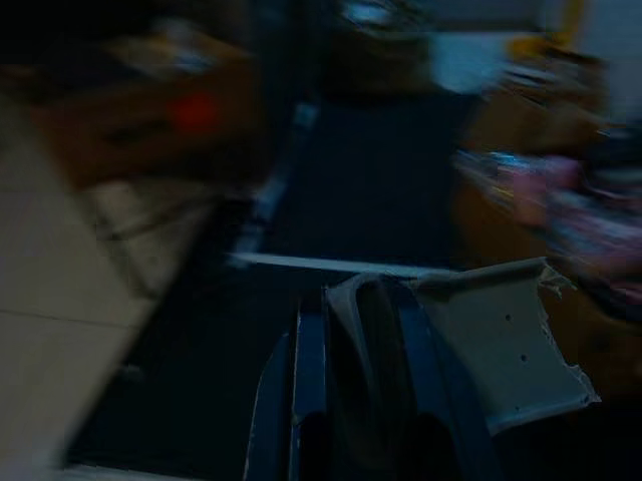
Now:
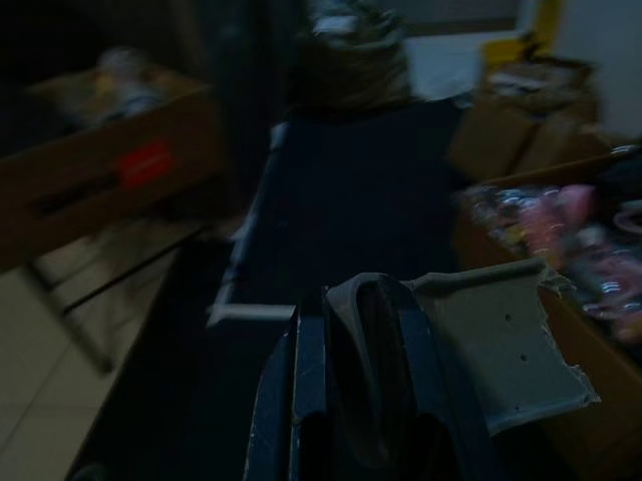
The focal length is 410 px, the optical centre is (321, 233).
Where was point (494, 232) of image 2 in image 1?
[491, 192]
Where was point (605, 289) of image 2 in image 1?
[579, 237]
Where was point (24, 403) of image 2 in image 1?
[77, 318]
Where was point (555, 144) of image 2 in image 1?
[560, 129]
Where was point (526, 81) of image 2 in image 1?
[540, 72]
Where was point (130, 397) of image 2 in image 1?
[166, 320]
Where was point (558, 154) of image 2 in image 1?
[562, 138]
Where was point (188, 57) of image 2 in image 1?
[235, 31]
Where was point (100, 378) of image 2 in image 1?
[141, 304]
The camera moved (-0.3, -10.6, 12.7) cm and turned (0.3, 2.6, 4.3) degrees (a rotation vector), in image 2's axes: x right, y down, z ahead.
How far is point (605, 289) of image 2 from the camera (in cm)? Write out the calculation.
Same point in image 1: (579, 237)
Lens distortion: small
Corrected for the turn = (579, 237) rotated by (-0.3, -2.6, -4.3) degrees = (553, 221)
Parallax in y = 221 − 289 = -68 px
Pixels from centre = 221 − 233 = -12 px
Depth = (focal length × move down − pixels from centre × move ahead) / parallax = (410 × (-10.6) − (-12) × 12.7) / (-68) = (-4346 − (-152.4)) / (-68) = -4193.6 / (-68) = 61.7 cm
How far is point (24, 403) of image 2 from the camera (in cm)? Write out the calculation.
Same point in image 1: (77, 318)
Lens distortion: small
Corrected for the turn = (77, 318) rotated by (-0.3, -2.6, -4.3) degrees = (58, 342)
Parallax in y = 342 − 403 = -61 px
Pixels from centre = 342 − 233 = 109 px
Depth = (focal length × move down − pixels from centre × move ahead) / parallax = (410 × (-10.6) − 109 × 12.7) / (-61) = (-4346 − 1384.3) / (-61) = -5730.3 / (-61) = 93.9 cm
